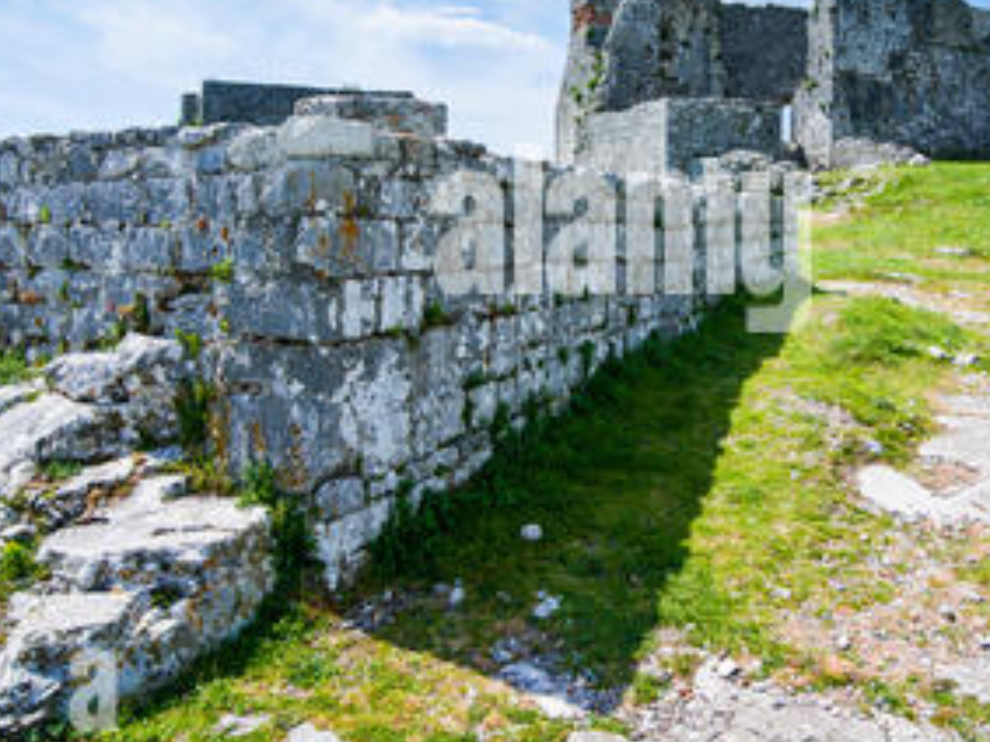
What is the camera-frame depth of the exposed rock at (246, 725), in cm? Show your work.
Edge pixels: (215, 725), (272, 724)
Physical span across the view ≈ 24.1 cm
Span in the image = √((272 − 215)² + (725 − 724)²) = 57 px
Focal length ≈ 870 px
Depth = focal length × physical span ÷ span in the image = 870 × 24.1 ÷ 57 = 367.8 cm
